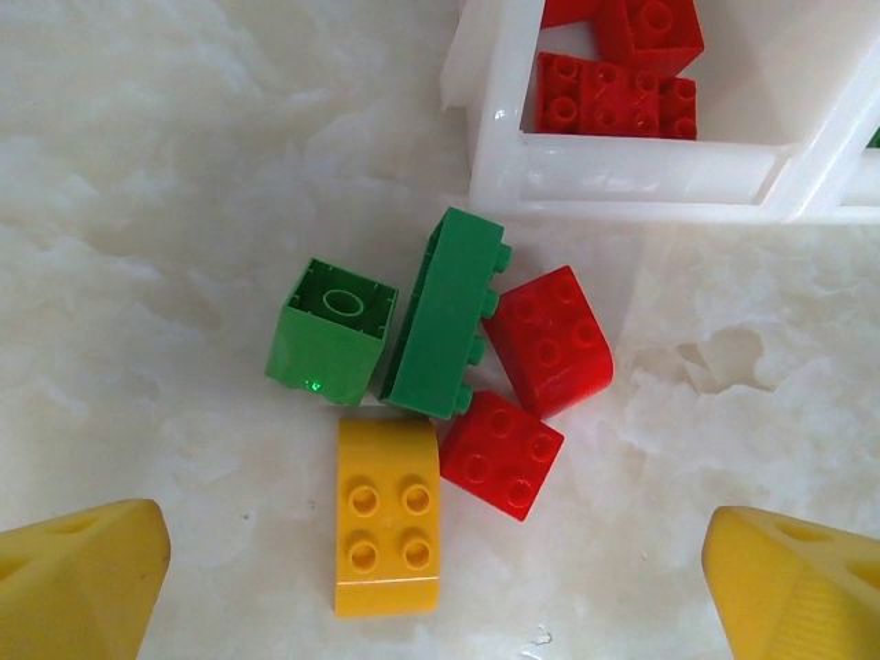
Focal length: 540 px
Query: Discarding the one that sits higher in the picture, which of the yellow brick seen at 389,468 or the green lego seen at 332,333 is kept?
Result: the yellow brick
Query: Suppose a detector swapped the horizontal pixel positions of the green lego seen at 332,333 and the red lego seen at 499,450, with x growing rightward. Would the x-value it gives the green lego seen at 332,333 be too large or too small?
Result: too large
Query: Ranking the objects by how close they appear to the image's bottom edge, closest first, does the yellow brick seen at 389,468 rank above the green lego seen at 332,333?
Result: yes
